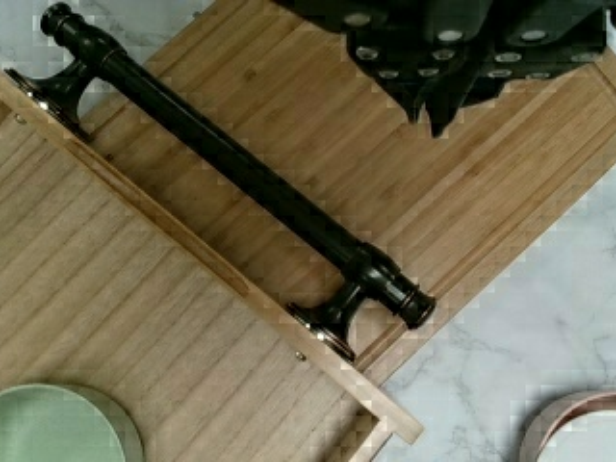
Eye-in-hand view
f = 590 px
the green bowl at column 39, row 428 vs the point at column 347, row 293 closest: the point at column 347, row 293
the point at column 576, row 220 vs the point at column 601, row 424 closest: the point at column 601, row 424
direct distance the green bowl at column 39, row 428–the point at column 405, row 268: 27.3 centimetres
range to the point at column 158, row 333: 42.2 centimetres
